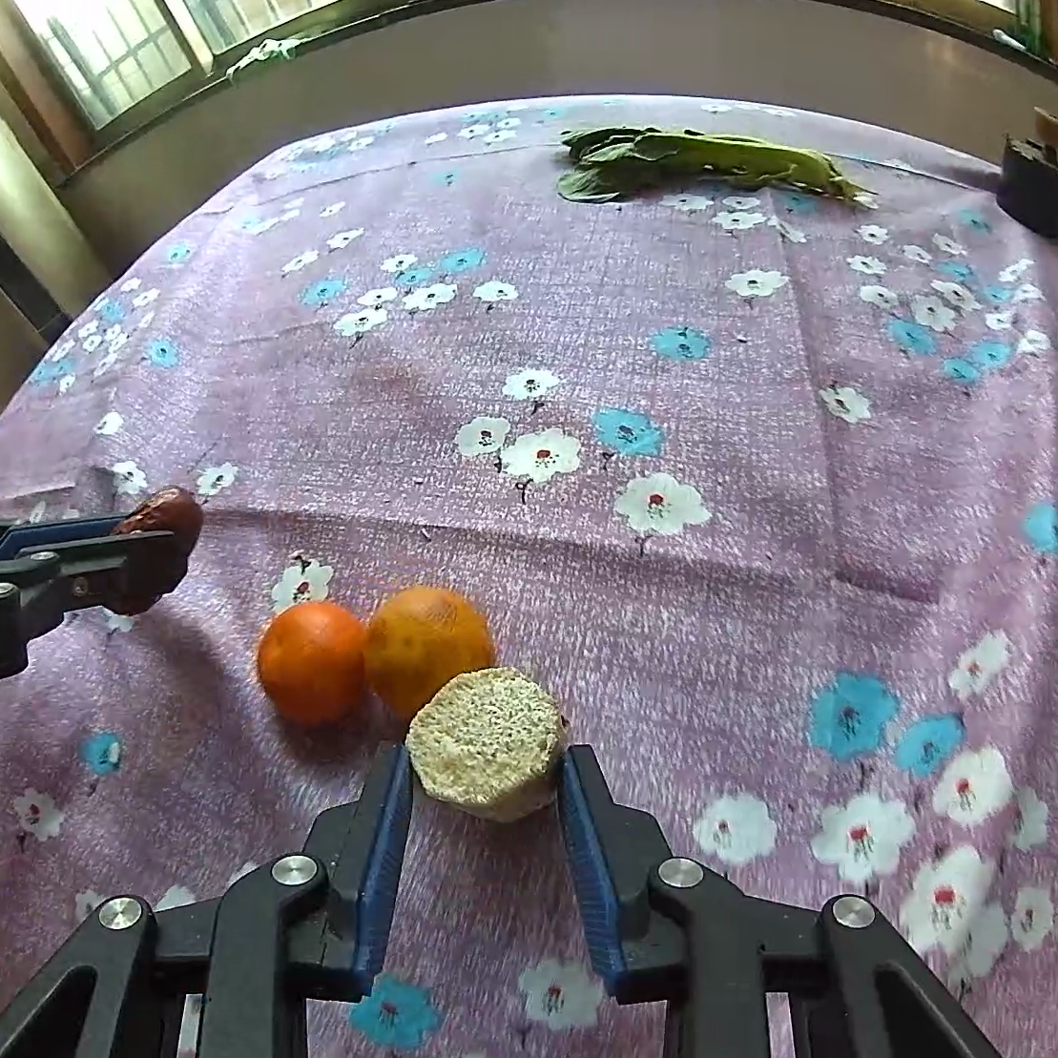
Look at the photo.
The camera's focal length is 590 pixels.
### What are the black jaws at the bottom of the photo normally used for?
Gripping and holding objects

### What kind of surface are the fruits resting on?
They are resting on a purple cloth printed with white and blue flowers.

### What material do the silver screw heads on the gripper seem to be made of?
Metal

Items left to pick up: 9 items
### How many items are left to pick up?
There are 9 items left to pick up.

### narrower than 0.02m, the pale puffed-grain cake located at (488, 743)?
No

